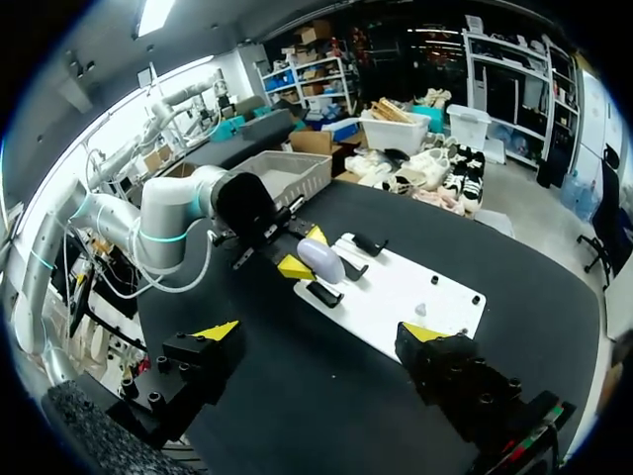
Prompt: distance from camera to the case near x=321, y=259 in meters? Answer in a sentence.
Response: The camera is separated from the case near x=321, y=259 by 0.192 m.

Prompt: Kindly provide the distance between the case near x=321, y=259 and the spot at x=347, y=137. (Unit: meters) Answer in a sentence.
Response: The segment joining the case near x=321, y=259 and the spot at x=347, y=137 has a length of 2.244 m.

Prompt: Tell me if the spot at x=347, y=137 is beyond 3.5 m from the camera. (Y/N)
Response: N

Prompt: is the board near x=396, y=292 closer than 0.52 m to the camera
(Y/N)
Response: Y

